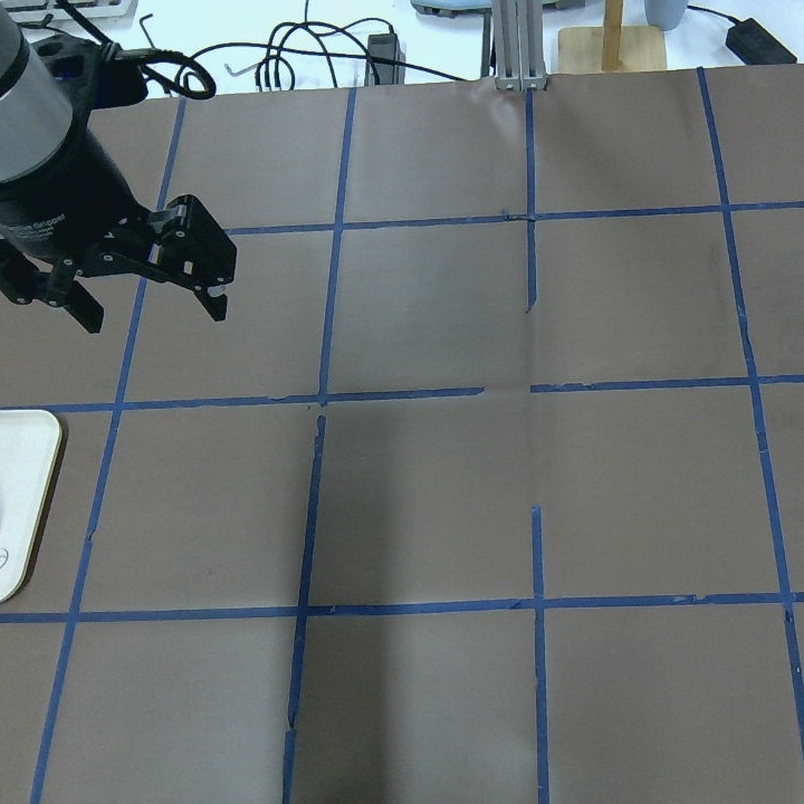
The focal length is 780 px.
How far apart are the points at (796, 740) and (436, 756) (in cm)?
33.5
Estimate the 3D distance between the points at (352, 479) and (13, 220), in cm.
47.9
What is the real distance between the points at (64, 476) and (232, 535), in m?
0.214
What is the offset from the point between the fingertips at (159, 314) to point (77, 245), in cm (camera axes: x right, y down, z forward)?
1.0, -2.6, -12.1
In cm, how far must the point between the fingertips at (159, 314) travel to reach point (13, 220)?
14.9
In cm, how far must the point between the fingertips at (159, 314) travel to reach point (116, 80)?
16.3
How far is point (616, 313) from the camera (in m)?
0.916
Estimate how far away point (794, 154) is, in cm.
99.6
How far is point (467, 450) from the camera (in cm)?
86.0
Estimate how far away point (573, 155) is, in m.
1.020
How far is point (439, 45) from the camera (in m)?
1.219
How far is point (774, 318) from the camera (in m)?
0.904
